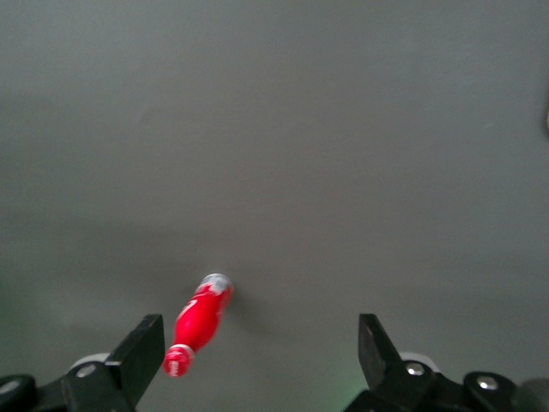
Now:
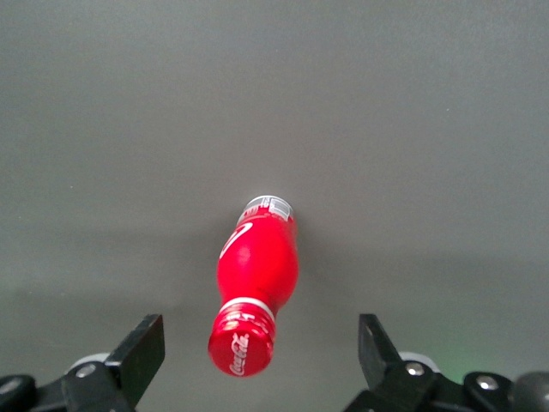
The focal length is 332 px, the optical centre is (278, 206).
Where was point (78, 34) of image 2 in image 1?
[99, 194]
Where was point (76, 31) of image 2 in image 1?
[98, 193]
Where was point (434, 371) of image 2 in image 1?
on the gripper
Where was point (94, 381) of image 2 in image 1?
on the gripper
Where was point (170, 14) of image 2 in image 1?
[147, 184]
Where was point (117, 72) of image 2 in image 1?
[120, 213]
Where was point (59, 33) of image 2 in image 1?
[89, 194]
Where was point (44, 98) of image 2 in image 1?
[81, 226]
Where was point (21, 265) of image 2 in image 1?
[68, 315]
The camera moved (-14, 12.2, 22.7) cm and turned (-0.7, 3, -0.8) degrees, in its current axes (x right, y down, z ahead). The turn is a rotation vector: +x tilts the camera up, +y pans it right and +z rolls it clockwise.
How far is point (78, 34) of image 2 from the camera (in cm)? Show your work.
In image 1: (99, 194)
Lens distortion: small
With the camera's turn undone = (99, 194) rotated by (0.7, -3, 0.8) degrees = (76, 187)
Parallax in y = 187 - 34 = 153 px
Pixels from centre = 187 - 206 = -19 px
Depth = (focal length * move down - pixels from centre * move ahead) / parallax = (332 * 12.2 - (-19) * 22.7) / 153 = (4050.4 - (-431.3)) / 153 = 4481.7 / 153 = 29.3 cm
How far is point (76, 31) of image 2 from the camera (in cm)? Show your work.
In image 1: (98, 193)
Lens distortion: small
With the camera's turn undone = (98, 193) rotated by (0.7, -3, 0.8) degrees = (75, 186)
Parallax in y = 186 - 31 = 155 px
Pixels from centre = 186 - 206 = -20 px
Depth = (focal length * move down - pixels from centre * move ahead) / parallax = (332 * 12.2 - (-20) * 22.7) / 155 = (4050.4 - (-454)) / 155 = 4504.4 / 155 = 29.1 cm
